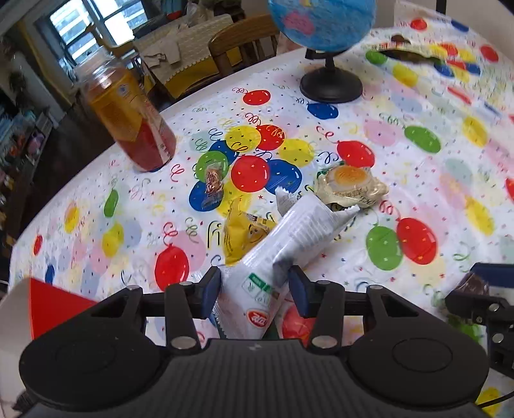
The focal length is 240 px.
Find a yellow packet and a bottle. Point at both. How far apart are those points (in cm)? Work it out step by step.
Yellow packet: pixel (245, 230), depth ≈ 19.1 cm
Bottle: pixel (109, 89), depth ≈ 20.5 cm
Difference across the image ≈ 21.5 cm
Depth difference = 20.5 - 19.1 = 1.4 cm
Total distance = sqrt(difference across the image^2 + depth difference^2) = sqrt(21.5^2 + 1.4^2) = 21.5 cm
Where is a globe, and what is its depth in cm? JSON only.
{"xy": [322, 25], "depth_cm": 18.9}
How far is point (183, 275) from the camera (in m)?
0.225
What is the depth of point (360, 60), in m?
0.323
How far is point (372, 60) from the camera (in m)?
0.309
